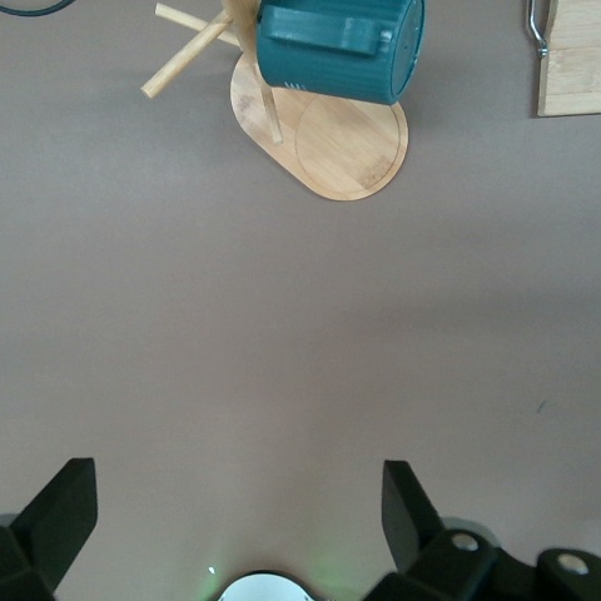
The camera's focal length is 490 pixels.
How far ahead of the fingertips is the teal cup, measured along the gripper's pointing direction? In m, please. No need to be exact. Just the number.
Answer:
0.16
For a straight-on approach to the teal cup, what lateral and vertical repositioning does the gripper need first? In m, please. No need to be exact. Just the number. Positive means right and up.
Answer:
(+0.06, +0.21)
